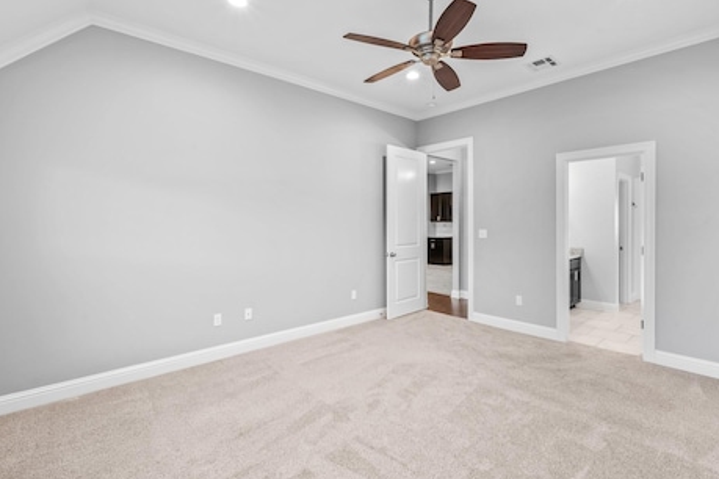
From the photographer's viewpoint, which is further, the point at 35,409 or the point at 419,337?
the point at 419,337

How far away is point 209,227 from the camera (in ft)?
11.6

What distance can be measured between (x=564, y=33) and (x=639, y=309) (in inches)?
164

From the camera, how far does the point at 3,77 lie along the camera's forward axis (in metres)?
2.65

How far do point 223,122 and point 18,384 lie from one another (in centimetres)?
244

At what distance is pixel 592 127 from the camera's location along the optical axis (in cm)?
354

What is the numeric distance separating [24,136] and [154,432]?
2.16 metres

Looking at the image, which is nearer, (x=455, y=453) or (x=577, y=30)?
(x=455, y=453)

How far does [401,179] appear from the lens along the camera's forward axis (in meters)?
4.90

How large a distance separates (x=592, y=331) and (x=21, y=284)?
17.3 feet

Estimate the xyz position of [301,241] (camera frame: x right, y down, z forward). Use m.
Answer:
(-0.60, 0.01, 4.18)

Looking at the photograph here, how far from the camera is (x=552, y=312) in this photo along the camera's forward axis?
156 inches

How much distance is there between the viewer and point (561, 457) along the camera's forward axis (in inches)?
79.4

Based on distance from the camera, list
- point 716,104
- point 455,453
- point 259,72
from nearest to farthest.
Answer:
point 455,453 → point 716,104 → point 259,72

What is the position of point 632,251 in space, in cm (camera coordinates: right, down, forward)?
(426, 17, 554)

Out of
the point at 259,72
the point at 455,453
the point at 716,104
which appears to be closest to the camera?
the point at 455,453

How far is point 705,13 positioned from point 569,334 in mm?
3136

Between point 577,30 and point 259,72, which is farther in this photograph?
point 259,72

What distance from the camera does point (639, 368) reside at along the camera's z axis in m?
3.13

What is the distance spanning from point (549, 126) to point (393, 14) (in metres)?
2.20

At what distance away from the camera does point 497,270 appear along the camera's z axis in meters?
4.45

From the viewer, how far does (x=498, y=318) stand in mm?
4462

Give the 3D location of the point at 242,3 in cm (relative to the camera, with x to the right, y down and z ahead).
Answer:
(-83, -172, 270)
